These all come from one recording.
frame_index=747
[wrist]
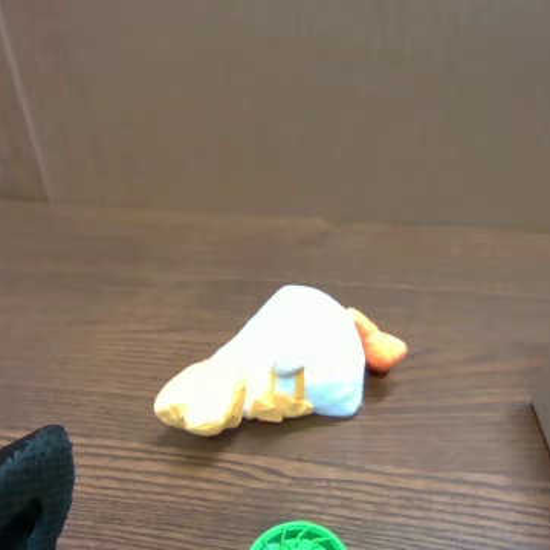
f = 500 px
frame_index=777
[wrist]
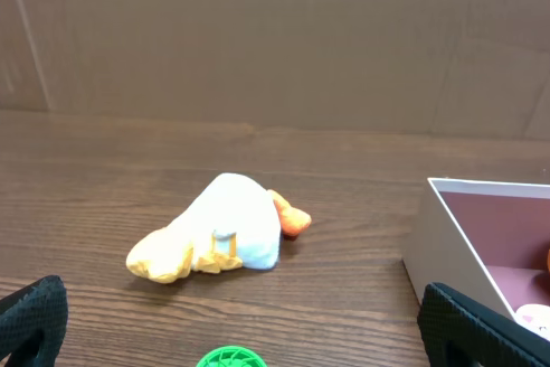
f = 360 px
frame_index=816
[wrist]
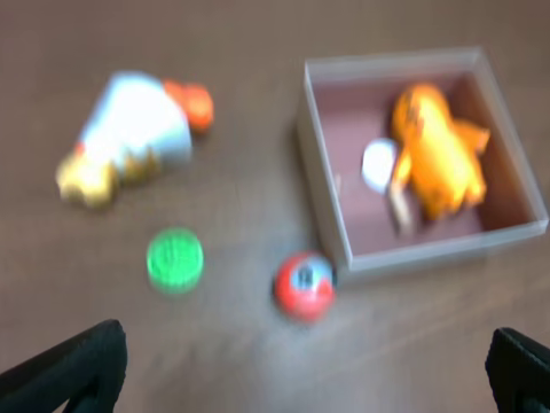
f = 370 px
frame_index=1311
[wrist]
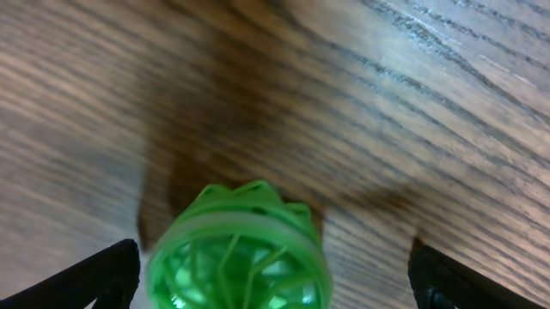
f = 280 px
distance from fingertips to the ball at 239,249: 2.7 centimetres.
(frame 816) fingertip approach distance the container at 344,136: 36.2 centimetres.
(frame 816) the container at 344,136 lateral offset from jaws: Right 4.2 centimetres.
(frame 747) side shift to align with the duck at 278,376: Left 2.3 centimetres.
